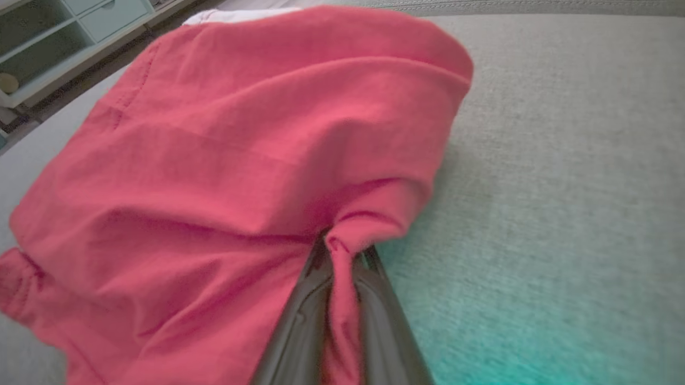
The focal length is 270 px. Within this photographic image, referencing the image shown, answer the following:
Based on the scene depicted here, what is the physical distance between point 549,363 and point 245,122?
0.116 meters

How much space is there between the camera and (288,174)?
85 millimetres

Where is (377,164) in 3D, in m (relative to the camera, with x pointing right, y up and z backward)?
(0.011, 0.009, -0.086)

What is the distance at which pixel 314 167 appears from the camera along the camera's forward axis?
0.280 feet

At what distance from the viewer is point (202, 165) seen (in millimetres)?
95

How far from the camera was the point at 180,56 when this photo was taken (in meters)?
0.127

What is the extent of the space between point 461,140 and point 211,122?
4.15 inches

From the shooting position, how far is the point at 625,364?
0.213ft

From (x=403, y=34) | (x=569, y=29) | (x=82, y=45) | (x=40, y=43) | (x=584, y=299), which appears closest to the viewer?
(x=584, y=299)

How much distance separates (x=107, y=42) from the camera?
1.639m

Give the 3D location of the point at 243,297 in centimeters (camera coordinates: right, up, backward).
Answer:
(-3.0, -3.2, -8.1)

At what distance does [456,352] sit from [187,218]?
93 millimetres

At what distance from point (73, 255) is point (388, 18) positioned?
0.131 m

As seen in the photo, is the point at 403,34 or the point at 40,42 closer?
the point at 403,34

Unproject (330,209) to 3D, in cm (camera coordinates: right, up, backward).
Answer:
(-0.4, -0.6, -9.1)

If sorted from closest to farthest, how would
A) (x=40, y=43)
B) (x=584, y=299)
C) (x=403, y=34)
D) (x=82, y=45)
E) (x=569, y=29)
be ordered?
1. (x=584, y=299)
2. (x=403, y=34)
3. (x=569, y=29)
4. (x=40, y=43)
5. (x=82, y=45)

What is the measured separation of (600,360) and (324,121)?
10.2 cm

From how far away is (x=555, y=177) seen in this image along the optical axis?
0.343ft

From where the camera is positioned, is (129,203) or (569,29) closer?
(129,203)

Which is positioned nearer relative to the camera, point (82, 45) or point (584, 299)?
point (584, 299)

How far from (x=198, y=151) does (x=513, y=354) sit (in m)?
0.118

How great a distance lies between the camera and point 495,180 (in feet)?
0.360

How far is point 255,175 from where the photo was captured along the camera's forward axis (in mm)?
90
